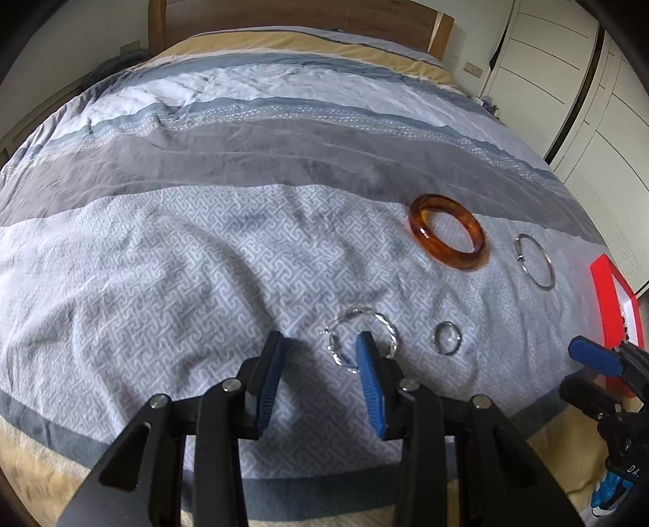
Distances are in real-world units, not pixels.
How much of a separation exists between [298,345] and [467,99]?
1.20 meters

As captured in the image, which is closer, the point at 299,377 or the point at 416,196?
the point at 299,377

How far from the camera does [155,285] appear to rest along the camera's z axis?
0.12 m

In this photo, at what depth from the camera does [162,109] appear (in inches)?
10.35

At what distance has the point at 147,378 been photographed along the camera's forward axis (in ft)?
0.30

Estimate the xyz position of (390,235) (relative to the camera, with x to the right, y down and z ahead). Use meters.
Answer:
(0.049, -0.026, 0.169)

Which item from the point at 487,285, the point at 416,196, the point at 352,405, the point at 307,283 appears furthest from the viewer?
the point at 416,196

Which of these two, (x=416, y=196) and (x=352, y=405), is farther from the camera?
(x=416, y=196)

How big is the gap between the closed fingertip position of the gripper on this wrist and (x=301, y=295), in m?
0.03

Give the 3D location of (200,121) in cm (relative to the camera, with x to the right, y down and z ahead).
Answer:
(-15.2, -19.0, 24.4)

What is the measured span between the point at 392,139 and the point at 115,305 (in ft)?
1.05

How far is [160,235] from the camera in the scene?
0.14m

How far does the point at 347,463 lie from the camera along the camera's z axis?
0.09 metres

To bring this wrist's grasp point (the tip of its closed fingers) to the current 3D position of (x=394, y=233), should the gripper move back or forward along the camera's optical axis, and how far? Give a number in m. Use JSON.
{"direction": "forward", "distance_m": 0.040}

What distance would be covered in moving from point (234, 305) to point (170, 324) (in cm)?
3.6

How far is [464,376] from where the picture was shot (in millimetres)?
121

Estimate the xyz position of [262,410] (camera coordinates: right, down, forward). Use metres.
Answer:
(-0.019, 0.044, 0.070)

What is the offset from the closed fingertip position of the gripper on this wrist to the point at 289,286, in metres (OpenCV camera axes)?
(-0.017, -0.027, 0.004)

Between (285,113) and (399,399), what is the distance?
32.7 cm

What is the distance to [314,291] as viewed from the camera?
0.445ft

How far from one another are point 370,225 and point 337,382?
0.353ft

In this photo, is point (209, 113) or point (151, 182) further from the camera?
point (209, 113)

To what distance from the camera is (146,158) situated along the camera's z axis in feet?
0.62

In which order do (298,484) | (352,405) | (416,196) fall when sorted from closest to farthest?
(298,484), (352,405), (416,196)

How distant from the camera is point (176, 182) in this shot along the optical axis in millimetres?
169

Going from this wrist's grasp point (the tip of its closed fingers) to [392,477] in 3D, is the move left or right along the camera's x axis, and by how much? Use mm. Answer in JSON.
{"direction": "right", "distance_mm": 34}

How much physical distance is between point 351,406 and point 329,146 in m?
0.22
